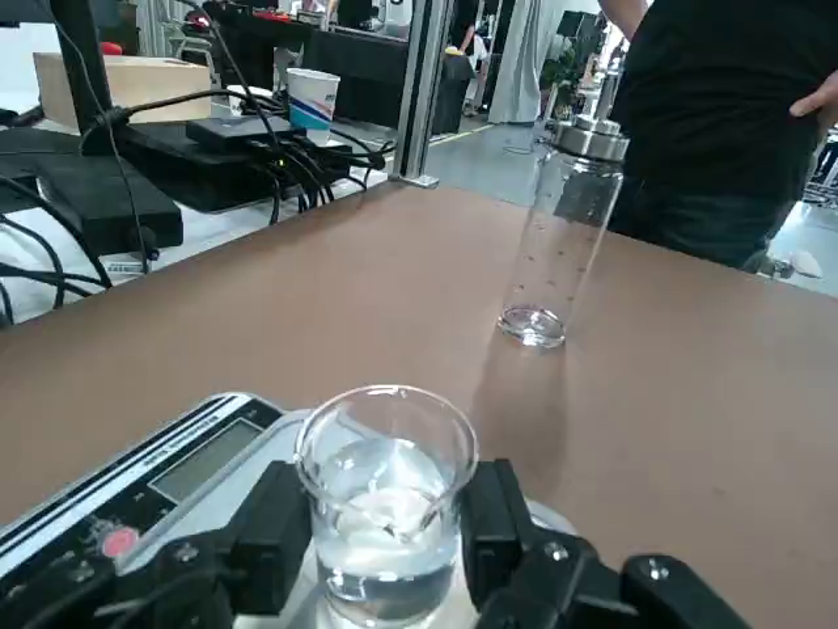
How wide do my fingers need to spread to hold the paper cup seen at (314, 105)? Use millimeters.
Approx. 56 millimeters
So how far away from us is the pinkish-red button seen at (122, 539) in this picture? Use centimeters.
Approx. 19.2 centimeters
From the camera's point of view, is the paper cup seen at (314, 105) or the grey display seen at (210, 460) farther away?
The paper cup
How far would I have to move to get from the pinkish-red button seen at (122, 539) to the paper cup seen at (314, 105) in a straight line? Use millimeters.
Approx. 605 millimeters
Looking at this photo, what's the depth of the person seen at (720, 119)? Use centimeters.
Approx. 74.8 centimeters
